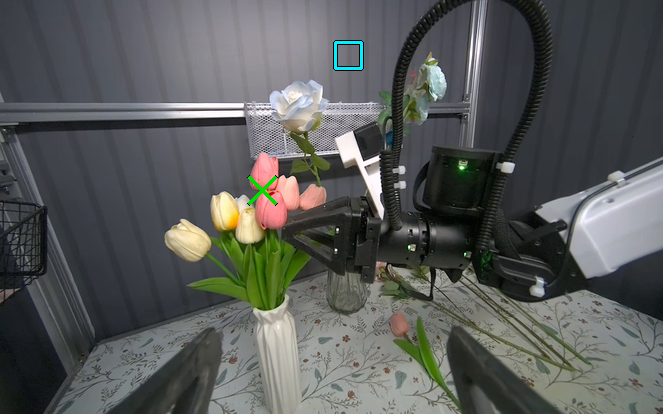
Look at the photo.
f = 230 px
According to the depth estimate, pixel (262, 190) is 279 mm from the camera.
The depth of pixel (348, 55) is 634 mm.
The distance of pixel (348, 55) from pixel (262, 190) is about 528 mm.
